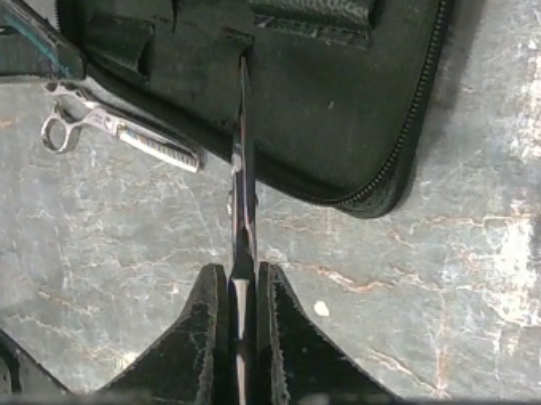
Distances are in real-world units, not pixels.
d(the spot at pixel (529, 343), the spot at pixel (246, 55)): 143 millimeters
the spot at pixel (246, 55) distance to camera: 242 millimeters
range to the spot at pixel (173, 78): 277 millimeters
